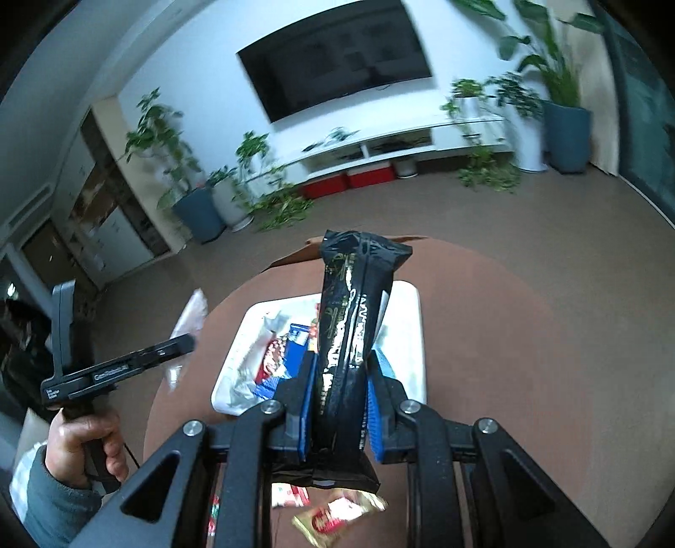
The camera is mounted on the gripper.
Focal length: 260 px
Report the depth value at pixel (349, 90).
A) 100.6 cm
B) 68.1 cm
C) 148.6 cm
C)
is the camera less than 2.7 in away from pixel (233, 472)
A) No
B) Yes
B)
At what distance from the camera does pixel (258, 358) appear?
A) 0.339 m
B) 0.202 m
A)
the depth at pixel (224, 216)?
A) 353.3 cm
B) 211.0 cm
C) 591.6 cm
B)
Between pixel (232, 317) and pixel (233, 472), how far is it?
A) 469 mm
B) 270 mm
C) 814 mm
A)
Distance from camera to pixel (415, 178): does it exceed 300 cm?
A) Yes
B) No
B)
